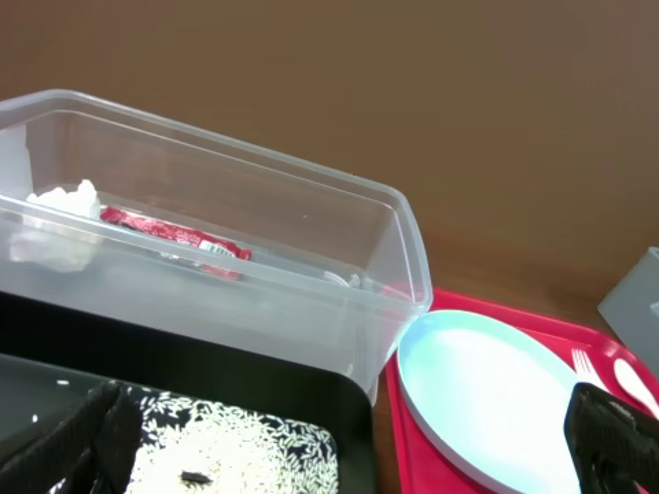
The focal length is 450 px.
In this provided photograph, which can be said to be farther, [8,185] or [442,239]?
[442,239]

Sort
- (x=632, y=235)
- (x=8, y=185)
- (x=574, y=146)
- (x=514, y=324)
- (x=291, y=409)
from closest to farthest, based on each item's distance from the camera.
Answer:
1. (x=291, y=409)
2. (x=8, y=185)
3. (x=514, y=324)
4. (x=574, y=146)
5. (x=632, y=235)

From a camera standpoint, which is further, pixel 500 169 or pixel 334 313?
pixel 500 169

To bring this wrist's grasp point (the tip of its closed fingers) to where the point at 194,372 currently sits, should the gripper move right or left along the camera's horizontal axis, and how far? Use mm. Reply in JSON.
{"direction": "left", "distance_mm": 87}

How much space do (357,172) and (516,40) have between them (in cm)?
25.4

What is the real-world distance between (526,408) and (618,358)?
0.561 ft

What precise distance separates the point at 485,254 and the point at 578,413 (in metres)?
0.549

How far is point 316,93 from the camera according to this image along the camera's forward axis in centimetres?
55.8

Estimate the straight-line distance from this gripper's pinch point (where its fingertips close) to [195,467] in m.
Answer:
0.190

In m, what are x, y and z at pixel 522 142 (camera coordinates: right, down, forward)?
(0.261, -0.142, 0.587)

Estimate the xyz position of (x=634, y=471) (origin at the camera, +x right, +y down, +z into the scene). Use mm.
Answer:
(50, 37, 70)

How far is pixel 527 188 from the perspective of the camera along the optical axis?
0.621 metres

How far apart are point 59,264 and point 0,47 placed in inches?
17.04

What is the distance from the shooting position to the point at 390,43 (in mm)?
528

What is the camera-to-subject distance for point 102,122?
38.6 cm

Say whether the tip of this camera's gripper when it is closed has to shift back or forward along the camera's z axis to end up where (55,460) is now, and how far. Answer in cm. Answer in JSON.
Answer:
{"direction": "back", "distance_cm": 2.2}

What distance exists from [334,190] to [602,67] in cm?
40.2

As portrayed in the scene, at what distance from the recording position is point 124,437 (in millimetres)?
92

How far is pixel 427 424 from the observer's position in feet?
0.988

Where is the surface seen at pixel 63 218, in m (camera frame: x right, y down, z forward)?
(-0.137, -0.015, 0.238)

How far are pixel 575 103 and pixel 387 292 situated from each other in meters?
0.415

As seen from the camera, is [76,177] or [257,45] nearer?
[76,177]

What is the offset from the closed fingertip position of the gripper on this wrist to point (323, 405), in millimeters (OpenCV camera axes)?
(-8, 67, 190)

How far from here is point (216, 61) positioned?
1.771ft

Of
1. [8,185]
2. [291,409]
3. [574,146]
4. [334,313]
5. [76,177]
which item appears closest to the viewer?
[334,313]

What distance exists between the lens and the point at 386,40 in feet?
1.727

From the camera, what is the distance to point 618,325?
51.6 cm
